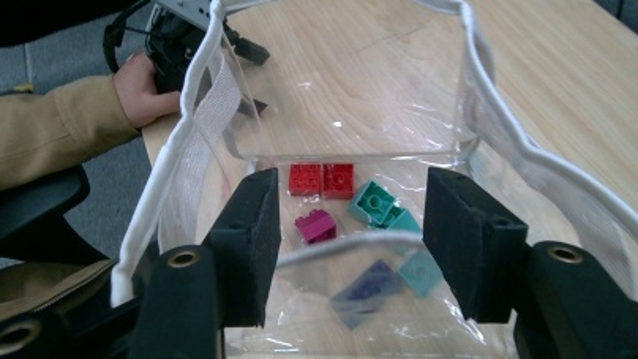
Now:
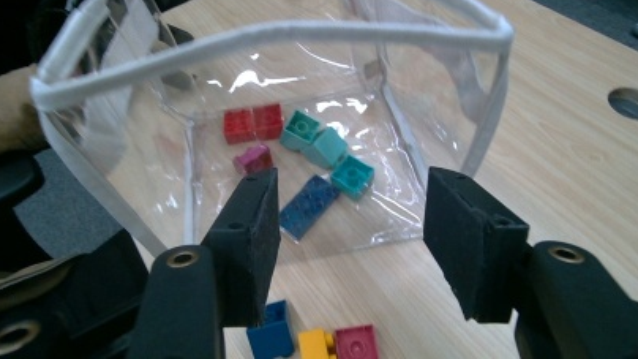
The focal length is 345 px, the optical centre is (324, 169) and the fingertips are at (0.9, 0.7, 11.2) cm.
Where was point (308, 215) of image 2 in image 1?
[365, 302]
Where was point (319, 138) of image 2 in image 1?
[392, 221]
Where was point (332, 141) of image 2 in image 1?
[406, 230]
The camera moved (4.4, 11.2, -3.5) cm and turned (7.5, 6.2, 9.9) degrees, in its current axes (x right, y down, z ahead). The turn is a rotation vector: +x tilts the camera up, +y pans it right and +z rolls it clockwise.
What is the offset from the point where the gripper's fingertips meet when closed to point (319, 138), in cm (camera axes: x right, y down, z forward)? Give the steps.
Match in image 1: (392, 221)
Lens distortion: small
Without the rotation = (392, 221) rotated by (-7.5, -6.2, -9.9) degrees = (367, 257)
Disparity in y = 257 - 138 = 119 px
Pixels from centre = 257 - 169 = 88 px
Depth = (focal length * move down - pixels from centre * move ahead) / disparity = (345 * 11.2 - 88 * (-3.5)) / 119 = (3864 - (-308)) / 119 = 4172 / 119 = 35.1 cm
Right of the camera = (x - centre x) * depth / focal length = (319 - 324) * 35.1 / 345 = -0.5 cm
Down from the camera = (y - centre y) * depth / focal length = (138 - 169) * 35.1 / 345 = -3.2 cm
Offset = (right, down, depth) - fingertips = (-0.5, -3.2, 35.1) - (0.9, 0.7, 11.2) = (-1.4, -3.9, 23.9) cm
Between the fingers? no
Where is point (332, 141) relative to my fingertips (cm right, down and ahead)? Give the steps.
Match in image 1: (406, 230)
Lens distortion: small
Without the rotation = (406, 230) rotated by (-7.5, -6.2, -9.9) degrees = (383, 264)
Disparity in y = 264 - 141 = 123 px
Pixels from centre = 264 - 169 = 95 px
Depth = (focal length * move down - pixels from centre * move ahead) / disparity = (345 * 11.2 - 95 * (-3.5)) / 123 = (3864 - (-332.5)) / 123 = 4196.5 / 123 = 34.1 cm
Right of the camera = (x - centre x) * depth / focal length = (332 - 324) * 34.1 / 345 = 0.8 cm
Down from the camera = (y - centre y) * depth / focal length = (141 - 169) * 34.1 / 345 = -2.8 cm
Offset = (right, down, depth) - fingertips = (0.8, -2.8, 34.1) - (0.9, 0.7, 11.2) = (-0.1, -3.5, 22.9) cm
Between the fingers? no
